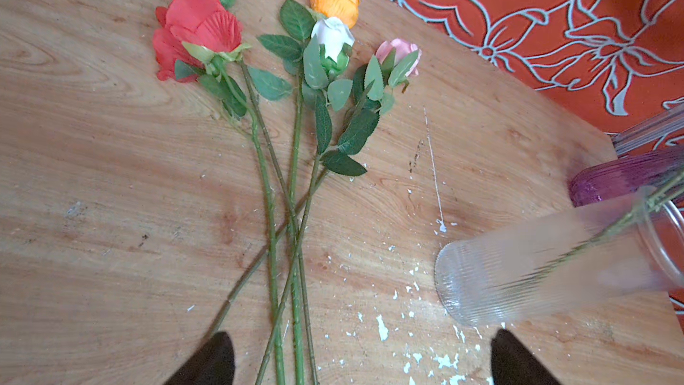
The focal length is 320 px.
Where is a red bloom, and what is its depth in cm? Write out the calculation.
Position in the image: (195, 20)
Edge pixels: (153, 43), (227, 11)
Span in pixels = sqrt((227 - 153)**2 + (43 - 11)**2) = 81 px
Physical span ~ 6.9 cm
Depth = focal length * physical span / span in pixels = 320 * 6.9 / 81 = 27.3 cm
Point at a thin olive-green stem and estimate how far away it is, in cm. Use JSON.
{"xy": [274, 332], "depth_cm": 24.7}
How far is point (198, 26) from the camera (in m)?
0.284
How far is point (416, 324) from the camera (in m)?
0.322
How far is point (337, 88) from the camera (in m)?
0.351
